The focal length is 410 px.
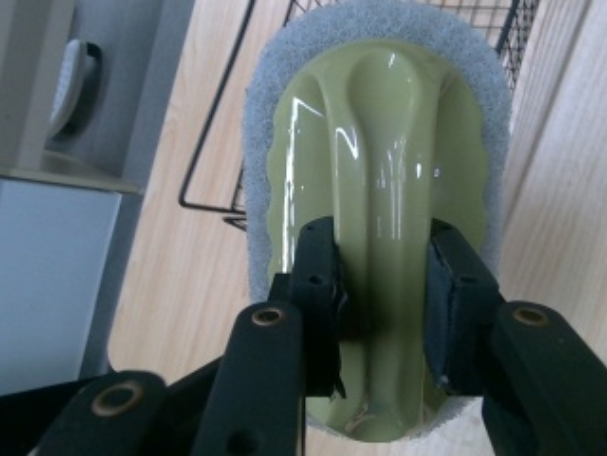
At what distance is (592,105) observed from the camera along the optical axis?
0.23 meters

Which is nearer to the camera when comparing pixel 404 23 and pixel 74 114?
pixel 404 23

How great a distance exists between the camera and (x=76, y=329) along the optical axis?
4.841ft

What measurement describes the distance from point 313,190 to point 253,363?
1.98 inches

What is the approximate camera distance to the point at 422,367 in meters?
0.09

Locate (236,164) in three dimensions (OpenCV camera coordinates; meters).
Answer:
(-0.065, -0.062, 0.407)

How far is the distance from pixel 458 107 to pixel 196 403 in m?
0.08

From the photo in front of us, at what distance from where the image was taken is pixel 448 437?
273 mm

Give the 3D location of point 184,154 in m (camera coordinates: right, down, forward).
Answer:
(-0.126, -0.079, 0.453)

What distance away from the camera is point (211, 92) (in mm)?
433

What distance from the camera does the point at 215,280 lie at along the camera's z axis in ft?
1.37

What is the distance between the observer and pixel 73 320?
1454mm

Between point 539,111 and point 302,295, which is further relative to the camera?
point 539,111

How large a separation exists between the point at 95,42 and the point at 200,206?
1762 mm

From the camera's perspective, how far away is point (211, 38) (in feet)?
1.43

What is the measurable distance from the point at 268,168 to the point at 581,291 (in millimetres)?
218

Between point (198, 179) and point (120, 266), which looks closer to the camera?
point (198, 179)
